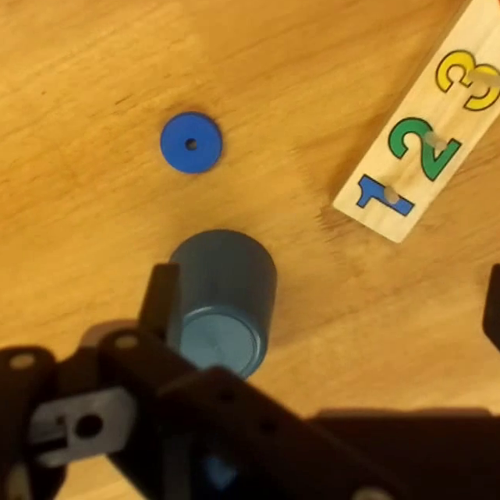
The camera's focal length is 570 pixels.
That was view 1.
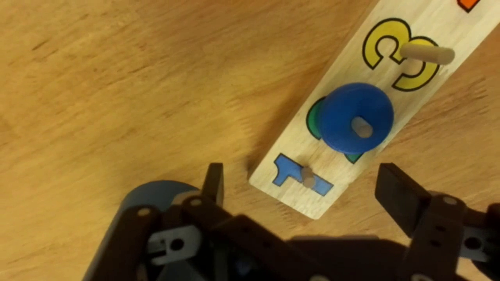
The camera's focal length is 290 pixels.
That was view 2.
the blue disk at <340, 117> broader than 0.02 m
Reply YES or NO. YES.
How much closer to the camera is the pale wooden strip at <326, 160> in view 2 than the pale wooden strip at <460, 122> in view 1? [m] 0.178
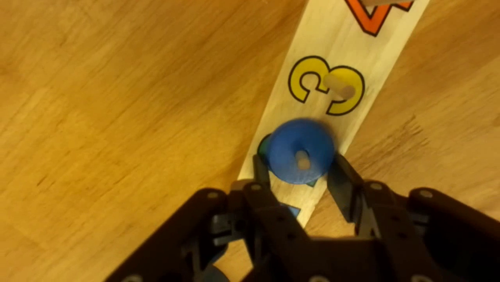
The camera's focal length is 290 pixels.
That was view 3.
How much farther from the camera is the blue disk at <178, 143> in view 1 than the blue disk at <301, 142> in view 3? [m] 0.192
